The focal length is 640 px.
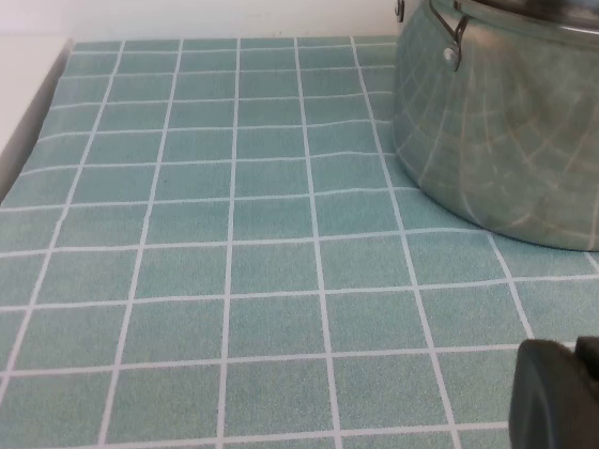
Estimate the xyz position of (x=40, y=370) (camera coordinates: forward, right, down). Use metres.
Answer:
(0.310, -0.122, 0.069)

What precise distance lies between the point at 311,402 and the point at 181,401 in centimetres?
5.9

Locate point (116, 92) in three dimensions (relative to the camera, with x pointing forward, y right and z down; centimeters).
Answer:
(51.4, -14.4, -10.4)

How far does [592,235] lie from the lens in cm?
35.0

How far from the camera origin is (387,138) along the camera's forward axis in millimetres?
455

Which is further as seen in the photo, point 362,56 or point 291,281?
point 362,56

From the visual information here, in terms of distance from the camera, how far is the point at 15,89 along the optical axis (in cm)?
51.4

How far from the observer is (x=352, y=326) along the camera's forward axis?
1.063 ft

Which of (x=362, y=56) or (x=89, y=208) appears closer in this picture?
(x=89, y=208)

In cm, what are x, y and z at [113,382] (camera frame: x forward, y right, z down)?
(30.3, -8.6, 7.3)

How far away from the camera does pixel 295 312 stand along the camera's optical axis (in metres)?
0.33

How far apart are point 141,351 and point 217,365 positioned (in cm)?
3.9

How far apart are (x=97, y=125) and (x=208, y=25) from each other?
0.16m

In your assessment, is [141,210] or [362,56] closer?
[141,210]

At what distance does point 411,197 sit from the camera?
0.40 m

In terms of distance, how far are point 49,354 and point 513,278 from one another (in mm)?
240

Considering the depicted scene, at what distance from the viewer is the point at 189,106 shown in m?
0.49

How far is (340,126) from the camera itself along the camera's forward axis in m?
0.47

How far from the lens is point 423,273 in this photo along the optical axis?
1.152ft

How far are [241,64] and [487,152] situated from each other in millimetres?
271

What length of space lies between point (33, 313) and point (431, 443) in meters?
0.21
